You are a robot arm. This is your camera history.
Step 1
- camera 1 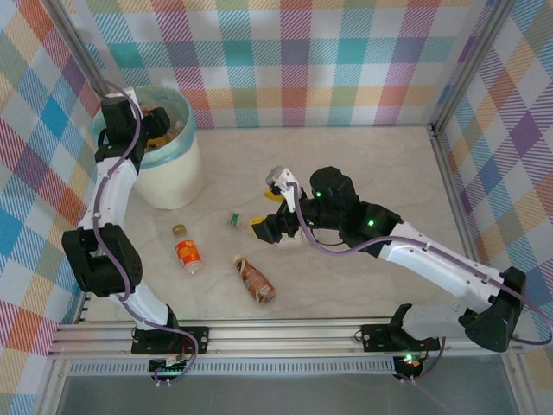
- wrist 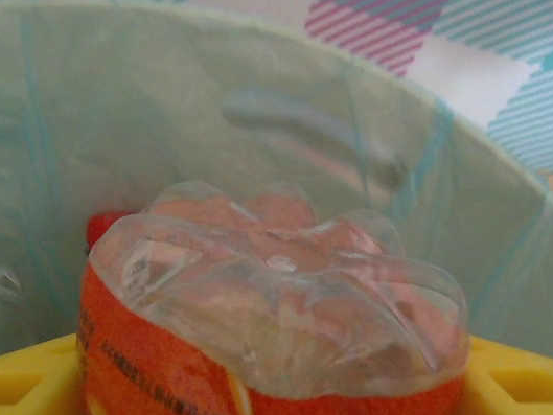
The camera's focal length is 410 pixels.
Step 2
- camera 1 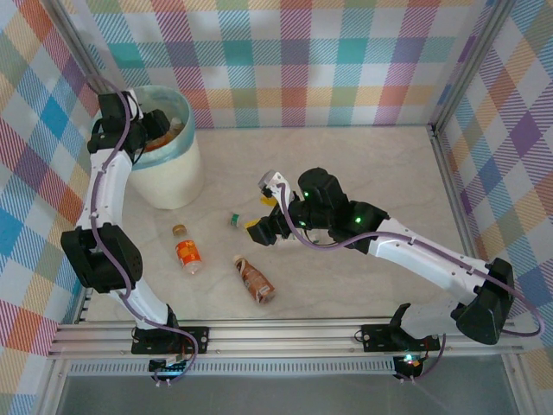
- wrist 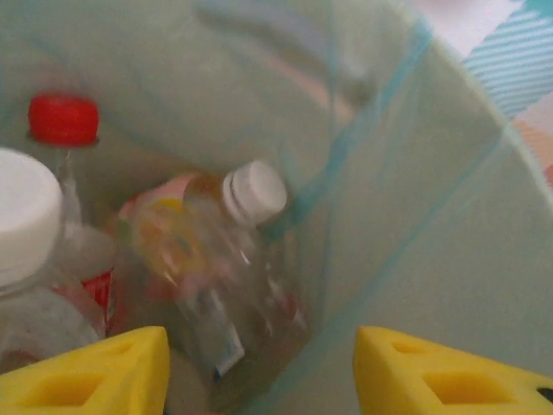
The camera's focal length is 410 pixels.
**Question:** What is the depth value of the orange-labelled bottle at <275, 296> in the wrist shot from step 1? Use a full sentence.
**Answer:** The orange-labelled bottle at <275, 296> in the wrist shot from step 1 has a depth from the camera of 2.5 in.

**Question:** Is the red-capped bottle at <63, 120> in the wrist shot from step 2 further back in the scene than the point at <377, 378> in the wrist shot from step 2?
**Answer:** yes

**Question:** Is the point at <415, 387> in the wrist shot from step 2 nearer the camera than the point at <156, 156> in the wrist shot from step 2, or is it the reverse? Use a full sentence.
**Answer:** Depth-wise, of the point at <415, 387> in the wrist shot from step 2 and the point at <156, 156> in the wrist shot from step 2, the nearer is the point at <415, 387> in the wrist shot from step 2.

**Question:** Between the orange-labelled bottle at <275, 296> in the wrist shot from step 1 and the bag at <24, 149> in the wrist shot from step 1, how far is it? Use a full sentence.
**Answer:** The real-world distance between the bag at <24, 149> in the wrist shot from step 1 and the orange-labelled bottle at <275, 296> in the wrist shot from step 1 is approximately 5.6 in.

